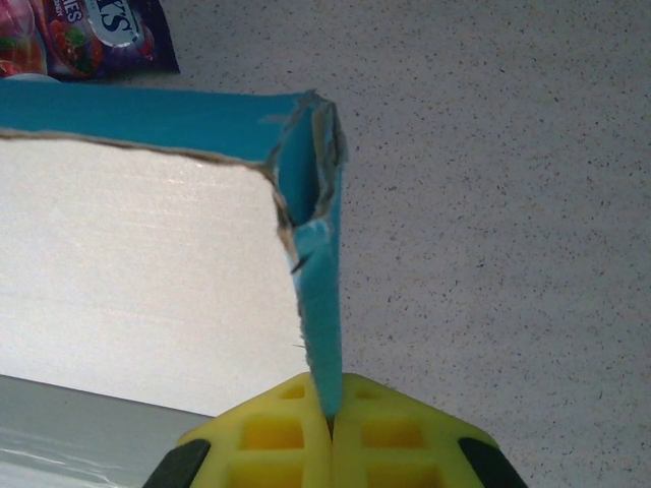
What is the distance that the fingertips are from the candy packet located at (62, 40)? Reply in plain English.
The gap from the gripper tips to the candy packet located at (62, 40) is around 0.359 meters.
